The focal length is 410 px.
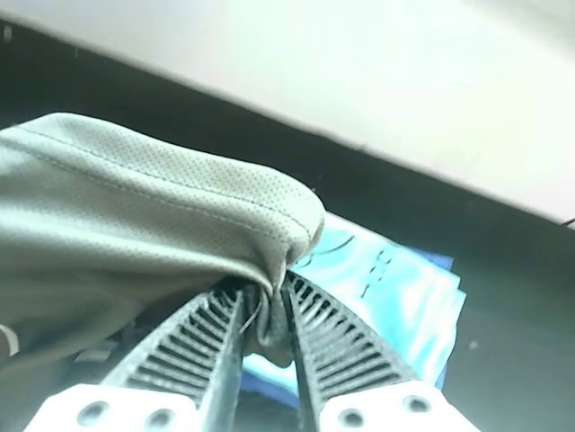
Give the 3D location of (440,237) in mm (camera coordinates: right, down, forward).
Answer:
(192, 32, 501)

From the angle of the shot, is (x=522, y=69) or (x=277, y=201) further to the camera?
(x=522, y=69)

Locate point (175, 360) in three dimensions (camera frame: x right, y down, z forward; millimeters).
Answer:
(-23, 32, 89)

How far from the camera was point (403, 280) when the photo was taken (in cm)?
33.7

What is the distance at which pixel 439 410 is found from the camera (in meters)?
0.073

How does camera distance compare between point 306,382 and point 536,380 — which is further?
point 536,380

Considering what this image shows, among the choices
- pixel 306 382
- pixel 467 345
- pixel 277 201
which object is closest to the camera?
pixel 306 382

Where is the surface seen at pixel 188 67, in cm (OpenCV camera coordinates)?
(-10.5, -15.9, 45.1)

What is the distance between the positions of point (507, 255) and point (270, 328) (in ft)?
1.620

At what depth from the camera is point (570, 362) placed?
47.7cm

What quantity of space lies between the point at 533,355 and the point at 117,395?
1.700 ft

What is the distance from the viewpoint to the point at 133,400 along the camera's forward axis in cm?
7.4

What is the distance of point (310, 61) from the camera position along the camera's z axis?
0.404 metres

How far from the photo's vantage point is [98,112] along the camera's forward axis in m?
0.431

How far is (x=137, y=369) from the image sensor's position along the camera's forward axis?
0.085 meters

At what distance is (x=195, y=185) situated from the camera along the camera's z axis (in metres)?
0.125

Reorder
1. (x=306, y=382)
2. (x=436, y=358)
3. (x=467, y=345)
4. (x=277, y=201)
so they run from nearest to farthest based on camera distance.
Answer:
(x=306, y=382) → (x=277, y=201) → (x=436, y=358) → (x=467, y=345)

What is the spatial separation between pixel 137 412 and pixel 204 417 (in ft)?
0.039

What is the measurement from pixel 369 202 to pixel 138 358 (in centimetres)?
42.5

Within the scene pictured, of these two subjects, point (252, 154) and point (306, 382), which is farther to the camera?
point (252, 154)

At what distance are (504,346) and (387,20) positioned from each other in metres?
0.368

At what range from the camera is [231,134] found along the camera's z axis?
1.539 feet

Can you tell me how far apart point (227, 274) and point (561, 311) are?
539mm
